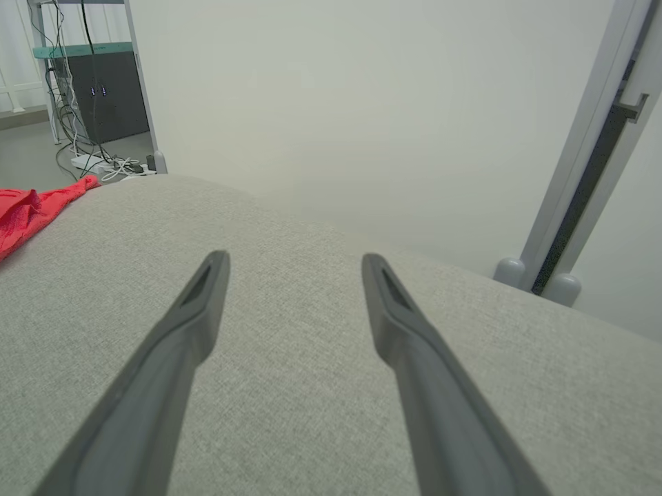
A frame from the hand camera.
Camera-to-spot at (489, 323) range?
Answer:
26.6 centimeters.
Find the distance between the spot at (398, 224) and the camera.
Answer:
65.5 centimeters from the camera.
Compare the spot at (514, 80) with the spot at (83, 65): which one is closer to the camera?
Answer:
It's the spot at (514, 80).
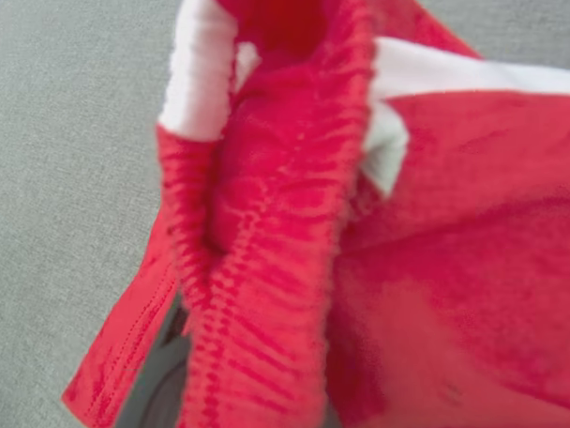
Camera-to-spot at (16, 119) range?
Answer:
33.6 centimeters.
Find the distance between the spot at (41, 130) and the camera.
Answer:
31.0 centimeters from the camera.
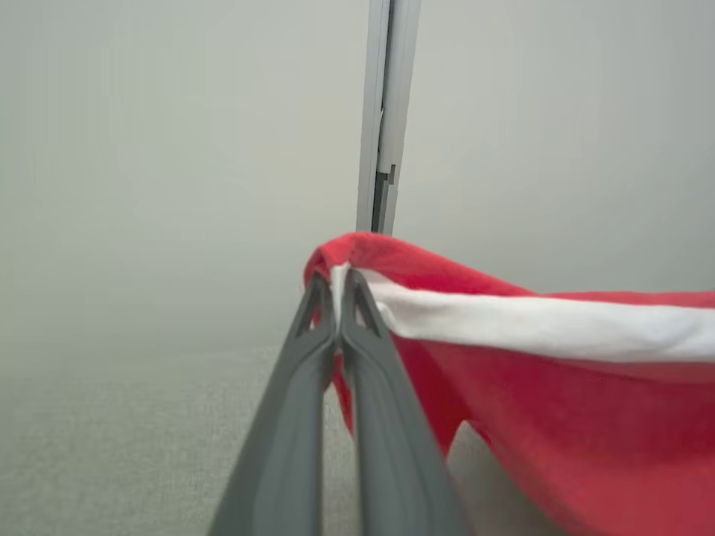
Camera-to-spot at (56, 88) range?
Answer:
43.6 centimeters.
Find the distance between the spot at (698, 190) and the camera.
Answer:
80.5 centimeters from the camera.
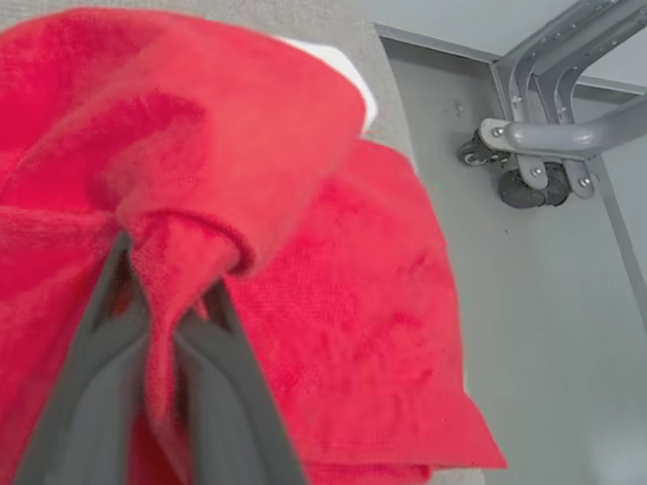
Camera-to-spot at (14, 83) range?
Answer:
12.7 centimeters.
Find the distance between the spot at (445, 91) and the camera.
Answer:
90.5 centimeters from the camera.
